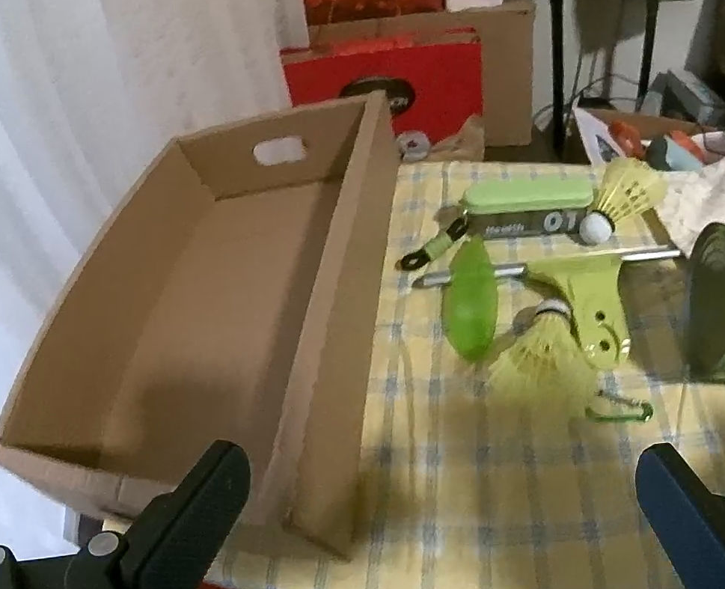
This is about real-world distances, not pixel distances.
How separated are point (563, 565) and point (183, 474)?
0.235 meters

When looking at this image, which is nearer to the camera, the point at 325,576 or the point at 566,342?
the point at 325,576

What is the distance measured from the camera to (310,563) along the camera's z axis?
0.215 meters

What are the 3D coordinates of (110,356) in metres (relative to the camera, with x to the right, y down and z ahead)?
(-0.207, 0.047, 0.332)

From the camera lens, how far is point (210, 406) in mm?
304

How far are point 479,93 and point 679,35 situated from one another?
0.734m

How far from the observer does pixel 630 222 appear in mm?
346

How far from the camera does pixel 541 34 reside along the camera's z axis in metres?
0.916

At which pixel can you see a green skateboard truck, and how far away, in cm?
(579, 302), 27.7 cm

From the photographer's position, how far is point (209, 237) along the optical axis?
0.446m

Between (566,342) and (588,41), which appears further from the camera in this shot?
(588,41)

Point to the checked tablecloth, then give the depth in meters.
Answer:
[519,504], 0.215 meters

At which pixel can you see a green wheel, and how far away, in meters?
(470, 302), 0.306 meters

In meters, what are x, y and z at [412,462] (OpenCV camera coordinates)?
(0.026, 0.094, 0.246)

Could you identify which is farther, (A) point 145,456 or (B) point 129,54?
(B) point 129,54

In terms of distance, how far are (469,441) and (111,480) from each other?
0.191 meters

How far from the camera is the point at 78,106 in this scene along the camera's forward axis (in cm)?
33.8

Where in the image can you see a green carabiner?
[620,411]

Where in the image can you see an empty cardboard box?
(206,295)

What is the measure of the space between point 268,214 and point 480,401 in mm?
284

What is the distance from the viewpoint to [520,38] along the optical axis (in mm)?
625

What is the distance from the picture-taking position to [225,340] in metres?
0.345

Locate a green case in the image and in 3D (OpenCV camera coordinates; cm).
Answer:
[527,205], at (12.4, -6.9, 33.2)
